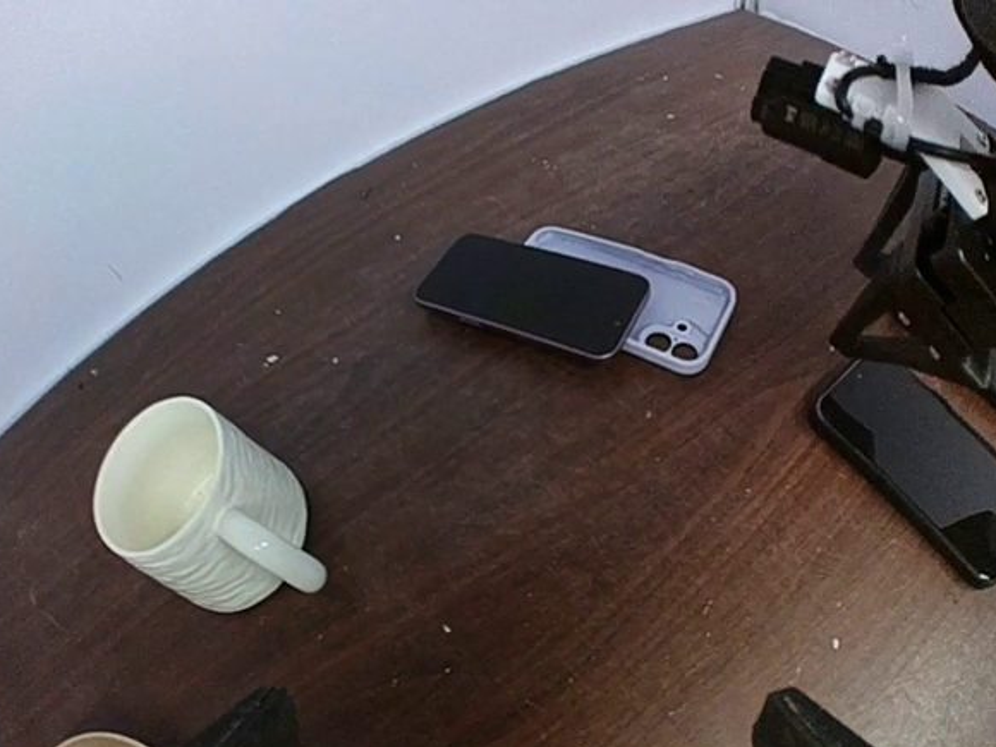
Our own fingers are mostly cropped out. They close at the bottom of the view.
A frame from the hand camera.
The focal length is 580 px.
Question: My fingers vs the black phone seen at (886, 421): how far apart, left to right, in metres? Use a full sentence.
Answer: Lining my fingers up with the black phone seen at (886, 421) takes a sideways move of 0.205 m to the right.

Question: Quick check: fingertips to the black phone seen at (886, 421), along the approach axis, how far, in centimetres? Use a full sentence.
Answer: Looking down the gripper's axis, the fingertips are behind the black phone seen at (886, 421) by 20.0 cm.

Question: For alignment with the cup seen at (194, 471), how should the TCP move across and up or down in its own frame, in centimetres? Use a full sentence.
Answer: The sideways and vertical offset from the gripper's axis to the cup seen at (194, 471) is 19.9 cm to the left and 6.3 cm down.

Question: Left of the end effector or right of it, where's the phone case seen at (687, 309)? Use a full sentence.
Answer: To grasp the phone case seen at (687, 309), the jaws have to slide right.

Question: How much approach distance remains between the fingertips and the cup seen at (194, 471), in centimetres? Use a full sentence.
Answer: The remaining forward travel before the fingers are even with the cup seen at (194, 471) is 20.6 cm.

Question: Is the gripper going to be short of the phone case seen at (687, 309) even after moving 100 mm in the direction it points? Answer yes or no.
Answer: Yes.

